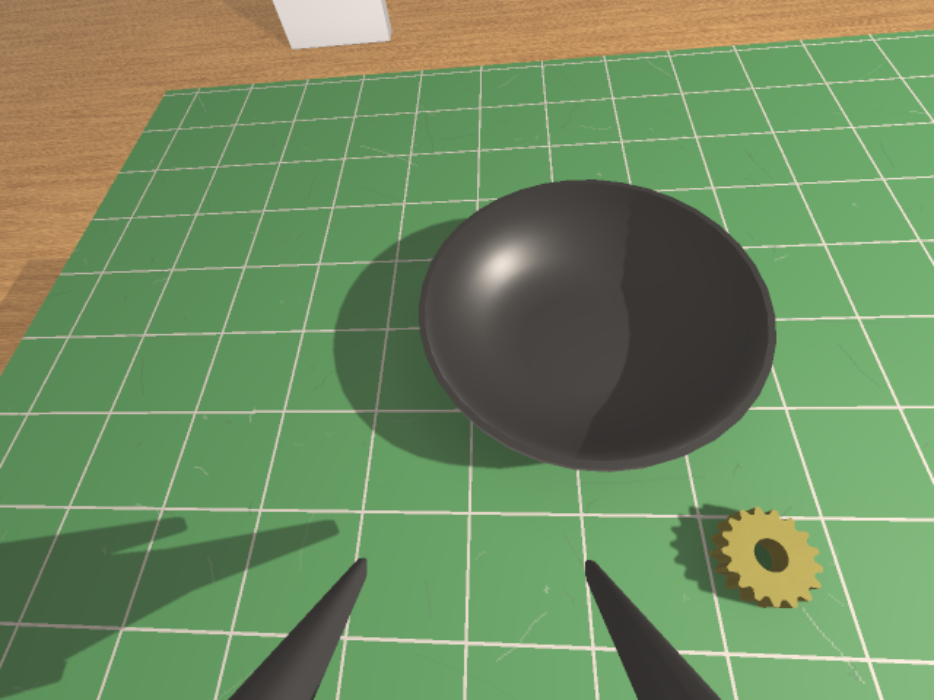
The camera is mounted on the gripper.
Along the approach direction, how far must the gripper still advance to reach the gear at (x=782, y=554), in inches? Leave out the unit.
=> 2.3
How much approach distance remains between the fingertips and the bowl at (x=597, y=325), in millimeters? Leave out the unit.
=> 124
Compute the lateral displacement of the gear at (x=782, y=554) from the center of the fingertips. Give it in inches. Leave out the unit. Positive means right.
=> 4.8
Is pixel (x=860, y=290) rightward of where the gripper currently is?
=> Yes.
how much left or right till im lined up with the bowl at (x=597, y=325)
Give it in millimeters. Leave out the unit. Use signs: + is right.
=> 66
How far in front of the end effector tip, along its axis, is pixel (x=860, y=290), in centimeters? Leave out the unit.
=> 12.7
